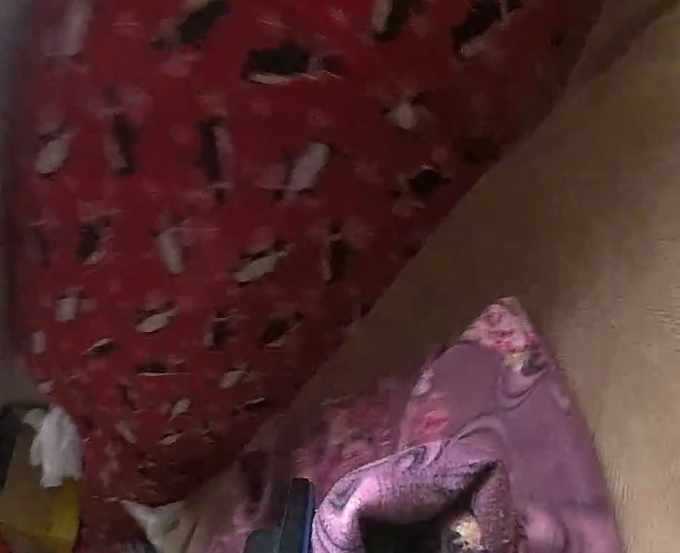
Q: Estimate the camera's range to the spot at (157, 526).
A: 24.7 inches from the camera.
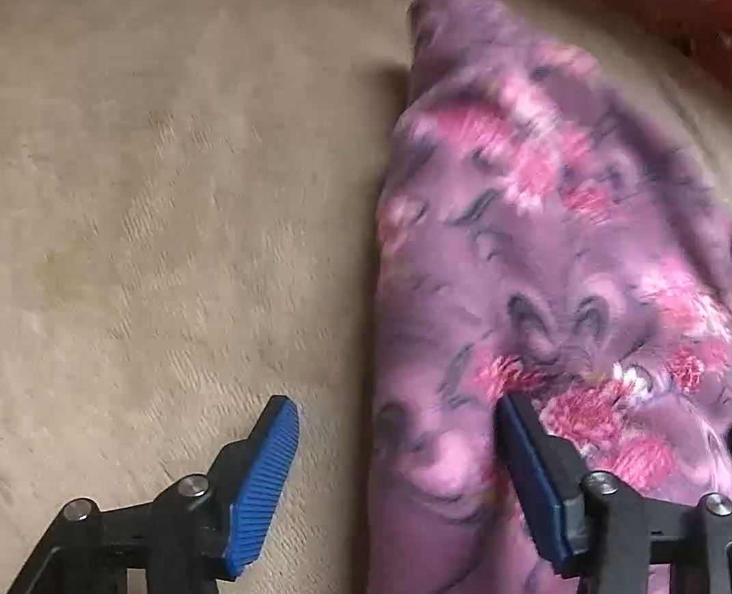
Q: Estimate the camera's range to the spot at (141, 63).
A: 6.2 inches from the camera.
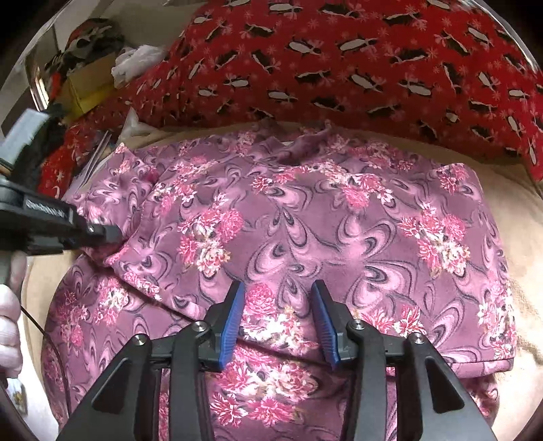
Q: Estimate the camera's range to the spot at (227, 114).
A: 14.7 inches from the camera.
